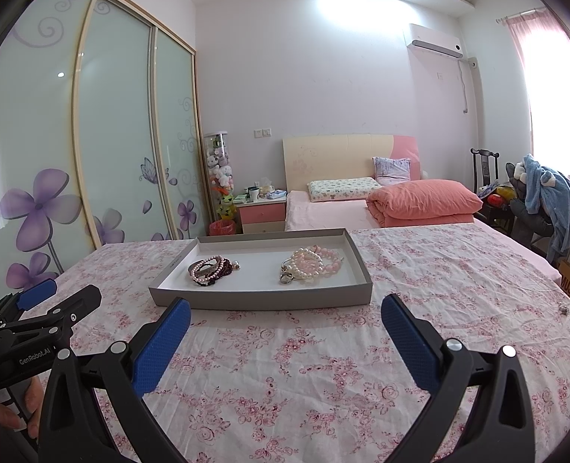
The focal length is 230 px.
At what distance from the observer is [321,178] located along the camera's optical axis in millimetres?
2279

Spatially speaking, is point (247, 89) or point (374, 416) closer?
point (374, 416)

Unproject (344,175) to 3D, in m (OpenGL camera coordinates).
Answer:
(0.612, 0.576, -2.256)

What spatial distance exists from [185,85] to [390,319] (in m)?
2.517

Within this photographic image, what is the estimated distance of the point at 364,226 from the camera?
4.471ft

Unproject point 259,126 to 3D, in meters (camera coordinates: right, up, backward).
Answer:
(-0.261, 1.083, -2.201)

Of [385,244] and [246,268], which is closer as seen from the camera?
[246,268]

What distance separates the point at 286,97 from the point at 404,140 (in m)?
1.341

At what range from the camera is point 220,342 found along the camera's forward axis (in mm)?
243

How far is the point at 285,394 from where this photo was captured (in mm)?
174

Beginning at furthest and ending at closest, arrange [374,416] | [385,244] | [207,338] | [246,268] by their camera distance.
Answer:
[385,244] > [246,268] > [207,338] > [374,416]

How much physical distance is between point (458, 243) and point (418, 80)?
2.580 m

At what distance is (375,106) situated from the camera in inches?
80.95

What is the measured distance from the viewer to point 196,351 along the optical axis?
227 mm

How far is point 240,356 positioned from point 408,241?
403 mm

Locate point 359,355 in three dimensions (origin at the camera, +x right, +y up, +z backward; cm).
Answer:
(7.8, -13.0, -20.7)

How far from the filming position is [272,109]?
2.134 meters

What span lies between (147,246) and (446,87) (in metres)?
3.242

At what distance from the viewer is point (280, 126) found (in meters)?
2.193

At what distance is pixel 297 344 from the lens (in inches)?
9.25

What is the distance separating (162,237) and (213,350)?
1.587 metres

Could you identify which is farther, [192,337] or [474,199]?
[474,199]

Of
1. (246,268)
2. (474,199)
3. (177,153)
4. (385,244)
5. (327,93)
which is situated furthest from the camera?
(327,93)
